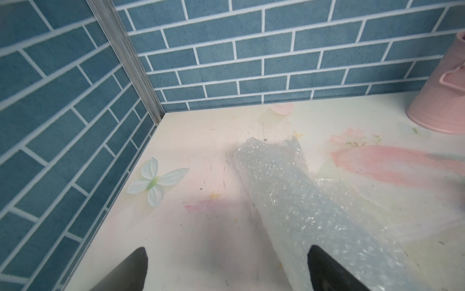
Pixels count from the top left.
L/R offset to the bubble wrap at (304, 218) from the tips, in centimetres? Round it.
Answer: 7cm right
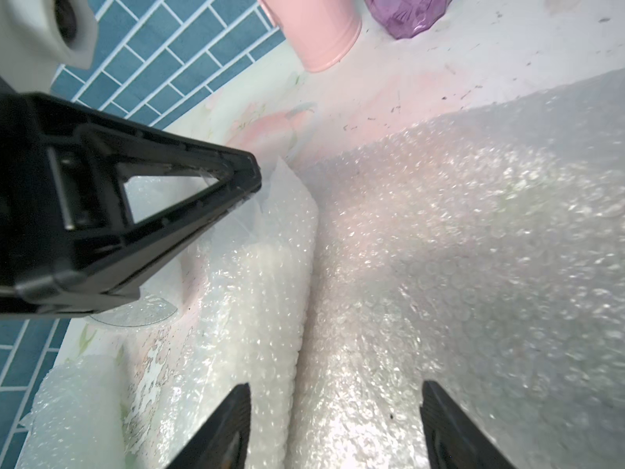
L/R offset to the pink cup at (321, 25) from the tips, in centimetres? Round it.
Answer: 1cm left
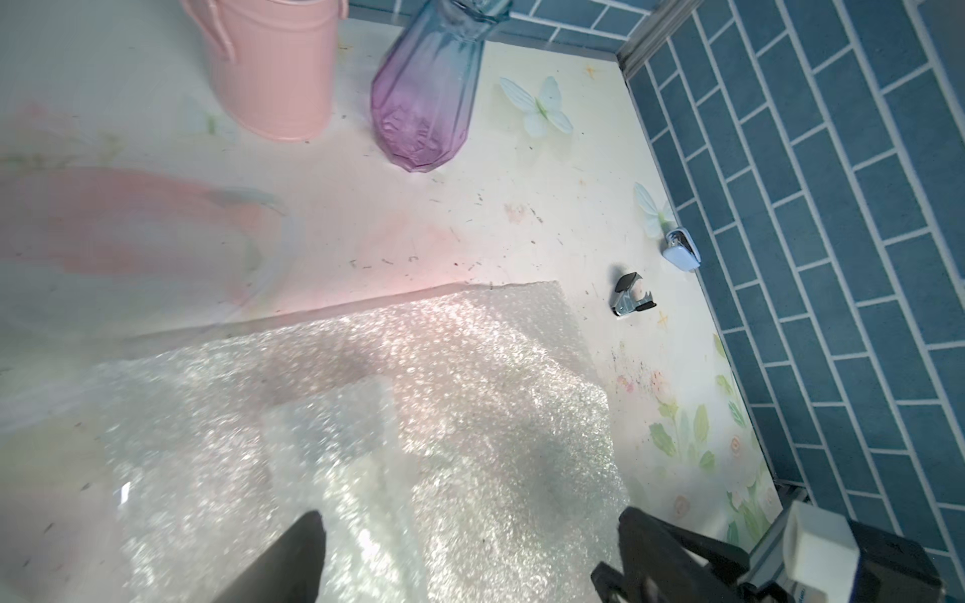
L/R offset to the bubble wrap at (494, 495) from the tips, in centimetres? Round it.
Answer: 2cm right
